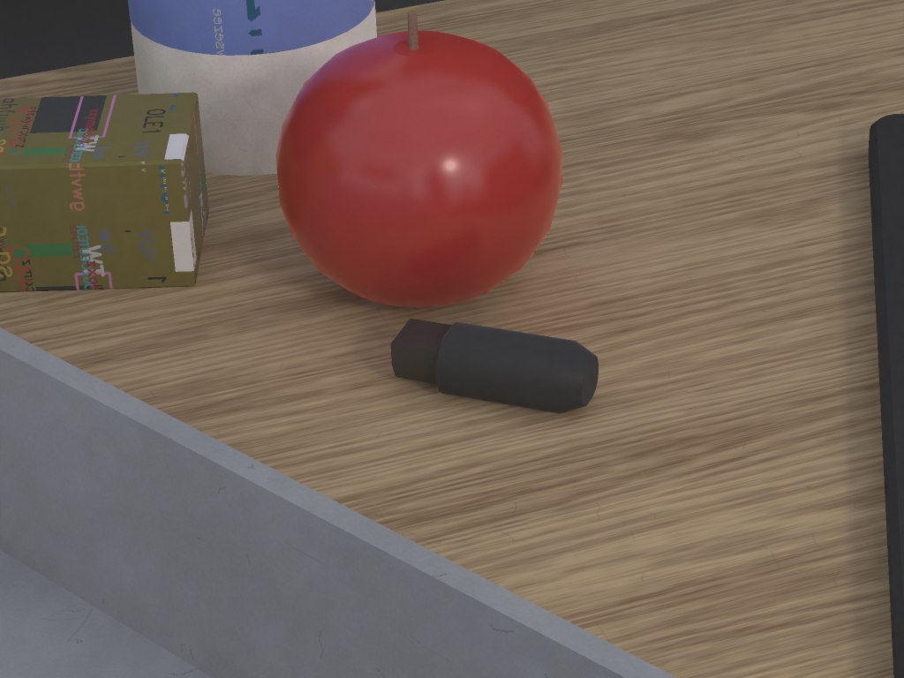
Estimate how far the plug at pixel (497, 365) lies from the point at (455, 558) in the physical scene. In inches, please.
The plug at pixel (497, 365) lies at a distance from the point at (455, 558) of about 2.6 inches.
Tell me: the point at (561, 161) or the point at (455, 558), which is nearer the camera?
Depth-wise, of the point at (561, 161) and the point at (455, 558), the nearer is the point at (455, 558).
distance from camera to the plug at pixel (497, 365), in inches?
Seen from the camera, the plug at pixel (497, 365) lies at a depth of 24.8 inches.
